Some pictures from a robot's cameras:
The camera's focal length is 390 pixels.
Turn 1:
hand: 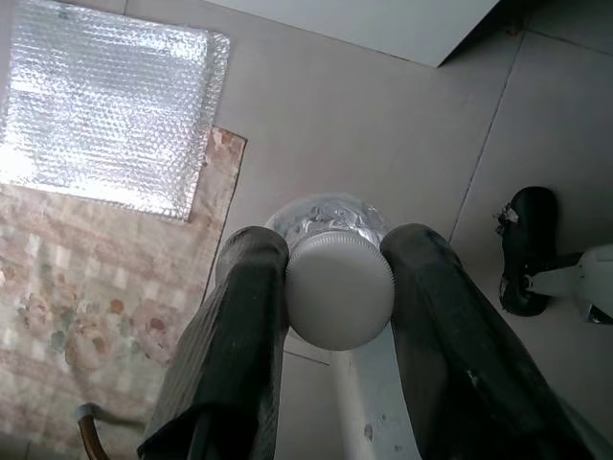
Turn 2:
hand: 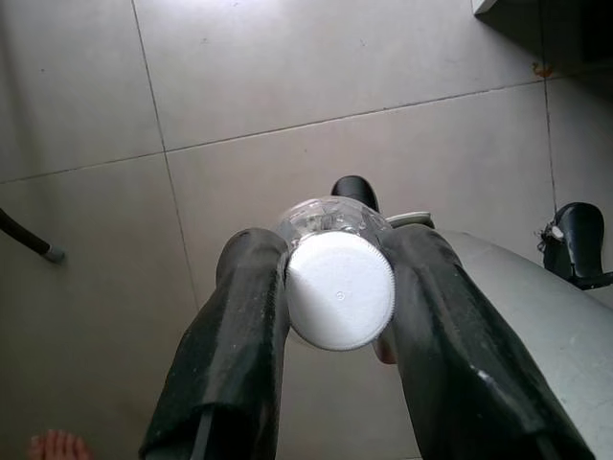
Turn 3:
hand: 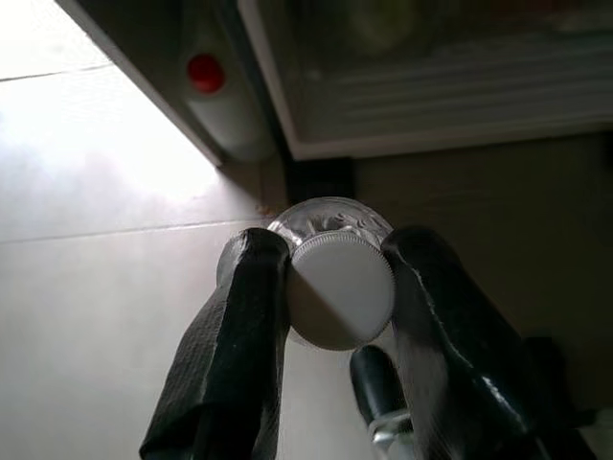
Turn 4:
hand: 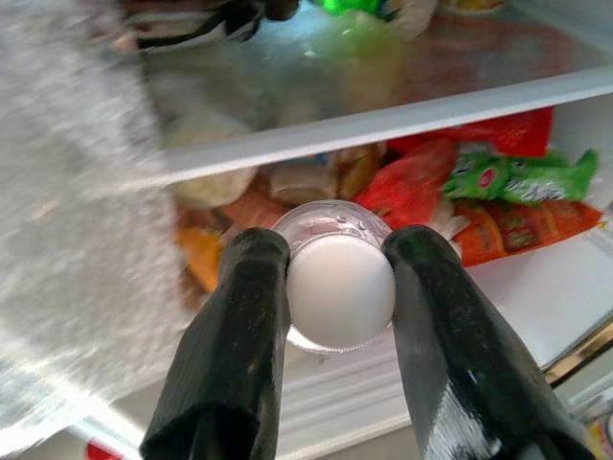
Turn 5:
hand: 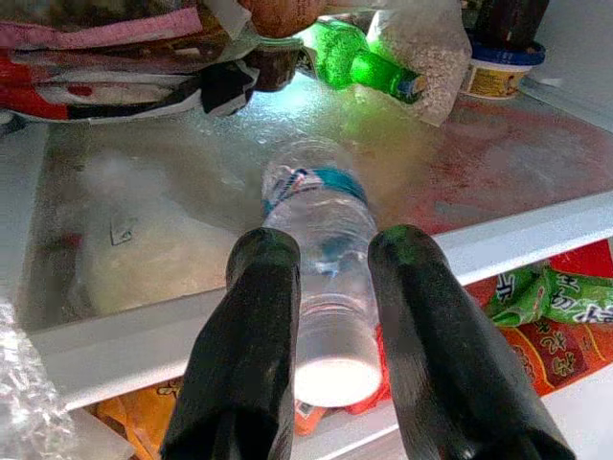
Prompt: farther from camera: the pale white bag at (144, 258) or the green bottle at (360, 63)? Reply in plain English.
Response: The green bottle, I'd say.

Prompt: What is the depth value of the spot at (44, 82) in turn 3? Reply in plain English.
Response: It's roughly 79.7 cm from the lens.

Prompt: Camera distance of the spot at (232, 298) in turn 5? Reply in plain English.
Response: 7.0 cm or so.

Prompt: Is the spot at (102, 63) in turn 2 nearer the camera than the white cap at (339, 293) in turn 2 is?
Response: nope

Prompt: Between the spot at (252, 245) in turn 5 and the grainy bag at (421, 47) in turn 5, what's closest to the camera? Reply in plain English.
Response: It's the spot at (252, 245) in turn 5.

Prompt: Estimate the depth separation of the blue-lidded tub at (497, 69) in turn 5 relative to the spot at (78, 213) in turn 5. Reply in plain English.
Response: Looks like 16.0 cm.

